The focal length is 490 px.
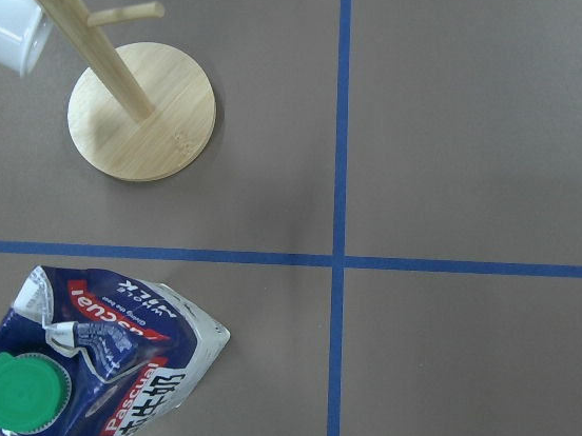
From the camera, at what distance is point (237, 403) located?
0.39 meters

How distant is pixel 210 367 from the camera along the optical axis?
396 millimetres

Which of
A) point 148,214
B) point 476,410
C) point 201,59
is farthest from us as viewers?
point 201,59

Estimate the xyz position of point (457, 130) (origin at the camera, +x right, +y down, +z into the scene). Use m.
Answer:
(0.146, -0.078, 0.432)

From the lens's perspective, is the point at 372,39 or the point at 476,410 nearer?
the point at 476,410

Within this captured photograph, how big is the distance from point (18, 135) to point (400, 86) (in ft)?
1.12

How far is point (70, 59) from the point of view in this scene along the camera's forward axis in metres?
0.46

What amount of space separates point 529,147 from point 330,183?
0.583 ft

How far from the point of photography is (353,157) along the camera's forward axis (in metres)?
0.43

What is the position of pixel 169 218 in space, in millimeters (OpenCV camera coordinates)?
(-104, 1, 422)

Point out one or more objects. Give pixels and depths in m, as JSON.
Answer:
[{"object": "wooden mug stand", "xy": [141, 112], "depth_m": 0.417}]

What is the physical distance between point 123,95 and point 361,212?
0.21 meters

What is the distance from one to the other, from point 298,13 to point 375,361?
320mm

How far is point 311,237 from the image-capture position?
41.6 cm

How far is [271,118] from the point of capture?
1.440 ft

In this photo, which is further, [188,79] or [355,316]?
[188,79]

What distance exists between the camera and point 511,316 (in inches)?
15.68

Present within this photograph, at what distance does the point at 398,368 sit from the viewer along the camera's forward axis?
39.2 cm
